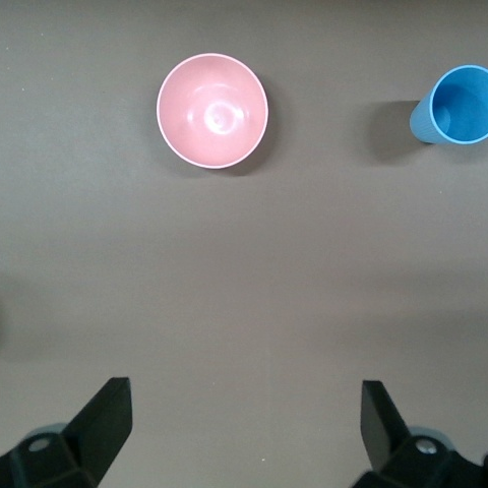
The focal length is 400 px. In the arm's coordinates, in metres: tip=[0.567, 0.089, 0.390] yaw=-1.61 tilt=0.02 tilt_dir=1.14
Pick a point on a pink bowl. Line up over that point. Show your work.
Pink bowl: at (210, 107)
Spot straight below the gripper: (270, 257)
Offset right in the picture ≈ -0.076 m
Offset up in the picture ≈ 0.202 m
Picture right, in the arm's axes = (cos(yaw), sin(yaw)) = (cos(-1.61), sin(-1.61)) = (-0.039, -0.999)
Picture up, in the arm's axes = (-sin(yaw), cos(yaw)) = (0.999, -0.039)
Move = offset right × picture right + offset up × picture up = -0.076 × (-0.039, -0.999) + 0.202 × (0.999, -0.039) = (0.205, 0.068) m
New position = tip + move = (0.567, 0.089) + (0.205, 0.068) = (0.772, 0.157) m
Distance to move = √(0.205² + 0.068²) = 0.216 m
Lined up already (within 0.02 m)? 0.216 ≥ 0.02, so no
